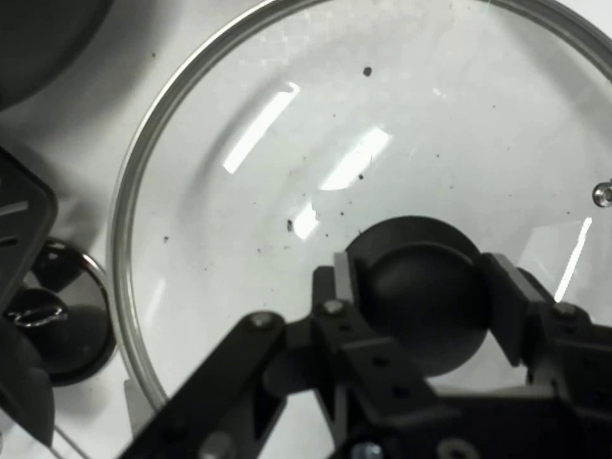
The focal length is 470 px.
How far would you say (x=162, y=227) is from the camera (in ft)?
0.944

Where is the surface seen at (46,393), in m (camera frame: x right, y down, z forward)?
(-0.150, 0.095, 0.278)

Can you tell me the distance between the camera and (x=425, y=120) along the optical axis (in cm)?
26.2

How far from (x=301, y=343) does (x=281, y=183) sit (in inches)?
6.62

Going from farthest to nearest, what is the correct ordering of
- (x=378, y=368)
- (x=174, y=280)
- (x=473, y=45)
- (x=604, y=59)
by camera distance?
(x=174, y=280) > (x=473, y=45) > (x=604, y=59) > (x=378, y=368)

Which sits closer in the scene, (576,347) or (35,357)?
(576,347)

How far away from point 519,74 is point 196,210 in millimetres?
198

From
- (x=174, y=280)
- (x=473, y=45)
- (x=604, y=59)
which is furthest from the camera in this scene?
(x=174, y=280)

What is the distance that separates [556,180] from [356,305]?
0.187m

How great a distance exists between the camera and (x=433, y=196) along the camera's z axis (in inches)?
10.59

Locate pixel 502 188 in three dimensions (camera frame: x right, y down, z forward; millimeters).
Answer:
(113, -24, 264)

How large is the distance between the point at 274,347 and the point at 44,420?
0.230 m

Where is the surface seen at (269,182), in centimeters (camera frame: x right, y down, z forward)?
(-2.1, -2.8, 27.6)

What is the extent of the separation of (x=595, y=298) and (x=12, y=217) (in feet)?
1.083

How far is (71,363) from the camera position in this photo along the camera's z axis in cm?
31.1

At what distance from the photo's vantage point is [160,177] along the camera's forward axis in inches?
11.06

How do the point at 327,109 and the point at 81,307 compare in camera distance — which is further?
the point at 81,307

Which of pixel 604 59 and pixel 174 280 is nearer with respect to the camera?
pixel 604 59

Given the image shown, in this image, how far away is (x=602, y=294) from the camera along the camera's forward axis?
26.4 cm

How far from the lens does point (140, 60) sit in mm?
273

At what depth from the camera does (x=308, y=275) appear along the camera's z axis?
285mm

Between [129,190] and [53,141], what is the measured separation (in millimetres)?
116

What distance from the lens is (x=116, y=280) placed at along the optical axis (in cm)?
20.6
